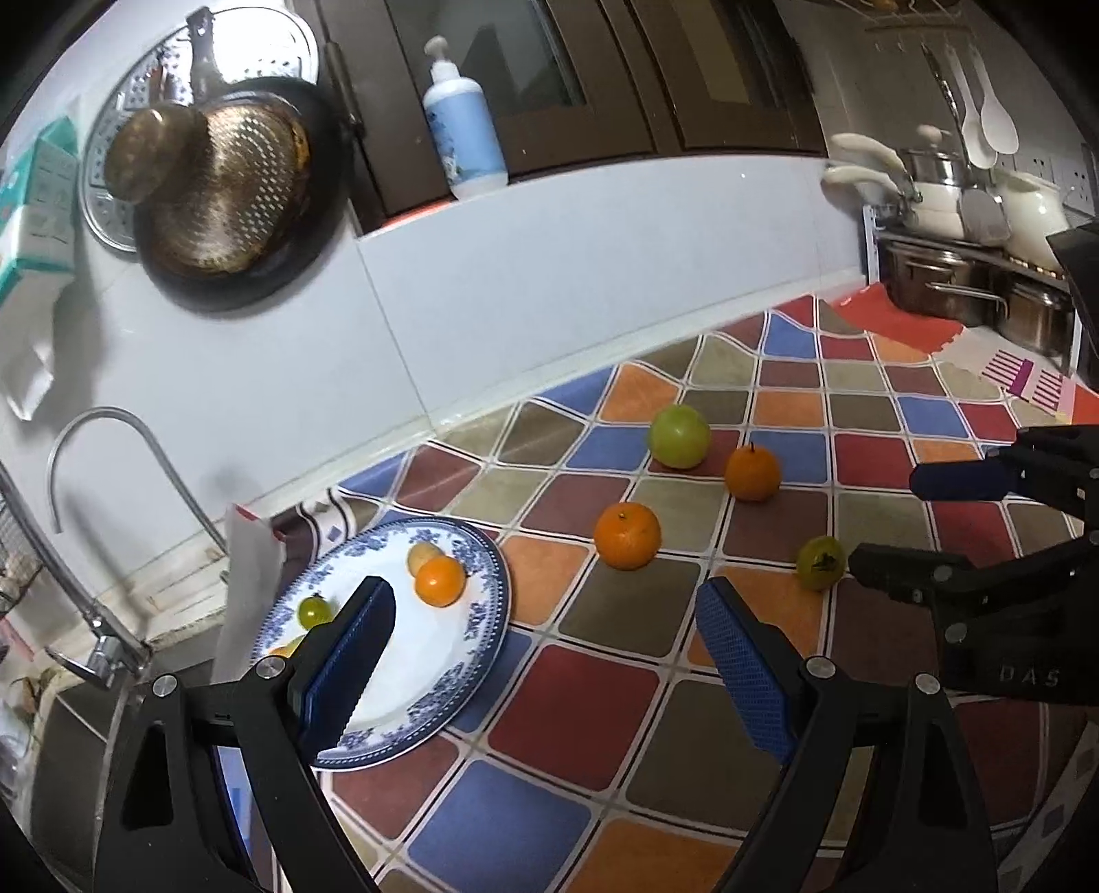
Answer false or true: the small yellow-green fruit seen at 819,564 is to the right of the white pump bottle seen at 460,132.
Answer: true
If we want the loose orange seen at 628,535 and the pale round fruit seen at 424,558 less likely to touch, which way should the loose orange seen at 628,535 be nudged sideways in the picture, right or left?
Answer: right
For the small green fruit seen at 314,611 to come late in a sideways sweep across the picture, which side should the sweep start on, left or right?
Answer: right
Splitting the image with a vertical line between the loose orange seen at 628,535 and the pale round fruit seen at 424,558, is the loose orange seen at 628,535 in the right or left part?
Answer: right
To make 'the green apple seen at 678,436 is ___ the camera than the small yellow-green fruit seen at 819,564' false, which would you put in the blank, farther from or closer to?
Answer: closer to
